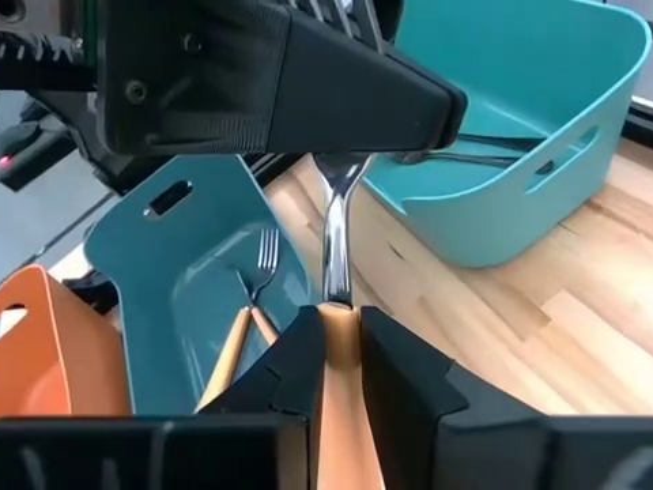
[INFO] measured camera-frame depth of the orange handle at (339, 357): 10 centimeters
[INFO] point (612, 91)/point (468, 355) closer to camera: point (612, 91)
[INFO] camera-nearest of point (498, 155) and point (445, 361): point (445, 361)
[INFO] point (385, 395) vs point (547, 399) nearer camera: point (385, 395)
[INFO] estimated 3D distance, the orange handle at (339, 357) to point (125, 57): 9 centimeters
